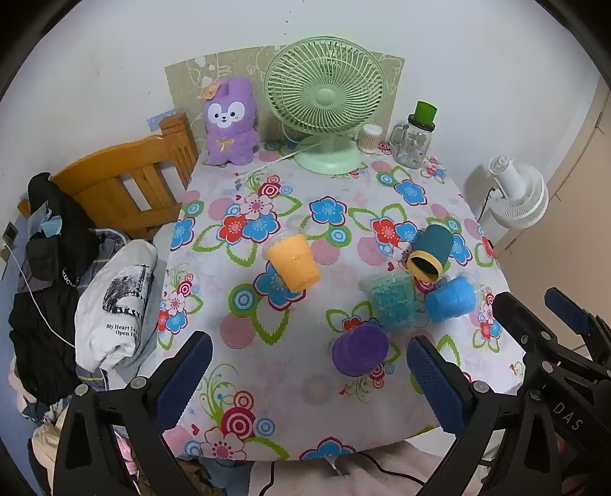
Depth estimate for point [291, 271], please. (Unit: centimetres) 34.0cm
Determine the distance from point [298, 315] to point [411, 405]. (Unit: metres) 0.231m
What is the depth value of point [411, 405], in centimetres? 28.7cm
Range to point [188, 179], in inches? 23.8in
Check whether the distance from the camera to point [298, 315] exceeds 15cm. yes
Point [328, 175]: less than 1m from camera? yes
